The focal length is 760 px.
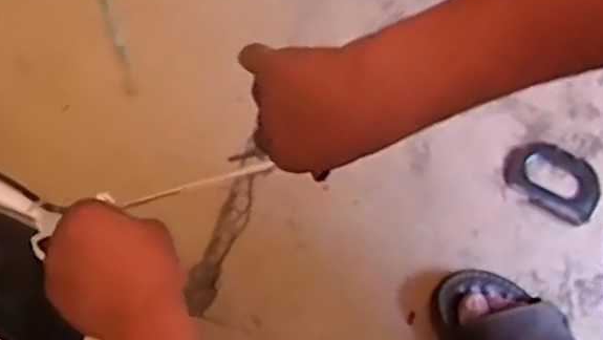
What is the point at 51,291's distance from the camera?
0.540 metres

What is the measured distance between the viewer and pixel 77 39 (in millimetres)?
995

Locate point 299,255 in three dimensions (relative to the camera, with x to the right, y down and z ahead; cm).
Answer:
(-0.3, 9.8, 88.2)

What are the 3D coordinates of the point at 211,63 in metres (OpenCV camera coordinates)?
(-0.118, -0.139, 0.986)

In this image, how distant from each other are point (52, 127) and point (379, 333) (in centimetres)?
47.6

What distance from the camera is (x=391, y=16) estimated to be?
105.4cm

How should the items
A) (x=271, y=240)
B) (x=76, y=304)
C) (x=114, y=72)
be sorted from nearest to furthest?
(x=76, y=304) < (x=271, y=240) < (x=114, y=72)

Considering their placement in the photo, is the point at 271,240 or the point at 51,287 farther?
the point at 271,240

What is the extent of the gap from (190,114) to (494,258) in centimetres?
41.0

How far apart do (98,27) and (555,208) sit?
625 millimetres

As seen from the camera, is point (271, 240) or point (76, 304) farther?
point (271, 240)

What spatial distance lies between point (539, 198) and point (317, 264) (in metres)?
0.287

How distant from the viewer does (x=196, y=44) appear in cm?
99.7

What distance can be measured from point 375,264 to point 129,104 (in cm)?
37.1

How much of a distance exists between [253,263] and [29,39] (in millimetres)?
431

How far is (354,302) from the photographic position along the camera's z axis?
2.880 feet

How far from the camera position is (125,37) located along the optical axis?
99.6 cm

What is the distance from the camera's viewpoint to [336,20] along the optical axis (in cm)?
102.5

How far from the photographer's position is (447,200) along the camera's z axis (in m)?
0.943

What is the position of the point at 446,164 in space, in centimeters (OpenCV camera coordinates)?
(17.8, -0.7, 95.7)

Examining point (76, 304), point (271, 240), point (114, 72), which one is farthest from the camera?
point (114, 72)

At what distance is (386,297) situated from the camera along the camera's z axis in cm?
88.3

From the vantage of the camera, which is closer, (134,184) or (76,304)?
(76,304)
